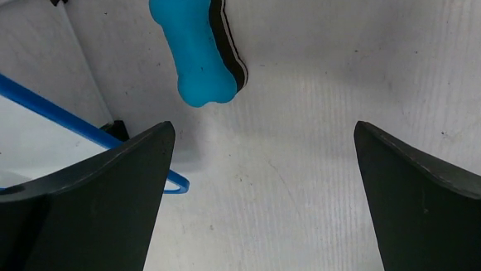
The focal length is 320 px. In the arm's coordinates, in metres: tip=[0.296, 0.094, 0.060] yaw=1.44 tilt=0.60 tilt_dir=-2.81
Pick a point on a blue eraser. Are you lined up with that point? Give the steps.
Blue eraser: at (188, 8)
Going straight down, the gripper lands at: (289, 93)
Gap right in the image ~ -0.052 m
Gap up in the image ~ 0.051 m
Image right, in the arm's axes = (cos(yaw), sin(yaw)) = (cos(1.44), sin(1.44)) = (0.130, 0.991)
Image up, in the arm's axes = (-sin(yaw), cos(yaw)) = (-0.991, 0.130)
Move = gap right * image right + gap up * image up = -0.052 * (0.130, 0.991) + 0.051 * (-0.991, 0.130) = (-0.057, -0.045) m
Goal = tip + move = (0.296, 0.094) + (-0.057, -0.045) = (0.239, 0.049) m
Distance to move = sqrt((-0.057)**2 + (-0.045)**2) = 0.073 m
Lined up (within 0.02 m)? 0.073 >= 0.02, so no
